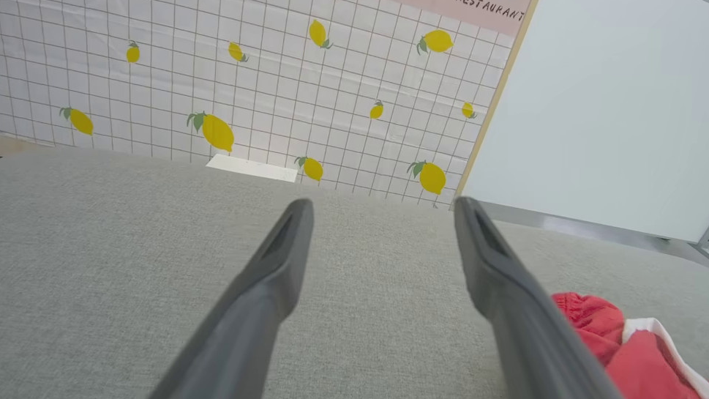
**Give an estimate of the distance between the spot at <445, 17> and the spot at <210, 116>. [cm]**
About 61.9 cm.

**i need the depth for the spot at <445, 17>
[cm]**
About 79.6 cm.

**Any idea how far the spot at <554, 321> is from the spot at <484, 372>, in cm?**
About 23.1 cm.

**Please estimate how far the spot at <678, 132> lies from the spot at <352, 204>. [cm]**
About 124.7 cm.

**Could you estimate how much farther the spot at <638, 66> is from the camera than the spot at <554, 321>, in cm?**
About 90.6 cm.

